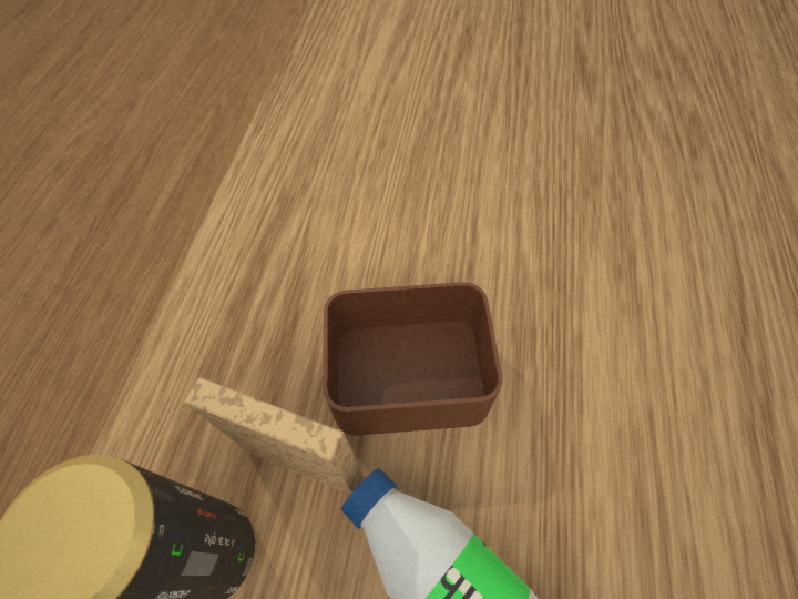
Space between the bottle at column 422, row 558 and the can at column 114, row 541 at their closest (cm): 5.2
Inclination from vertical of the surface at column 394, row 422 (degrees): 0
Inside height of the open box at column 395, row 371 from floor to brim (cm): 4.9
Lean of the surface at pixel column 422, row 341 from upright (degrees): 90
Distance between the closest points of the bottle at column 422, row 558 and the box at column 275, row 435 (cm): 0.5
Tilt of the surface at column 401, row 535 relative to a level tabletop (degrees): 24
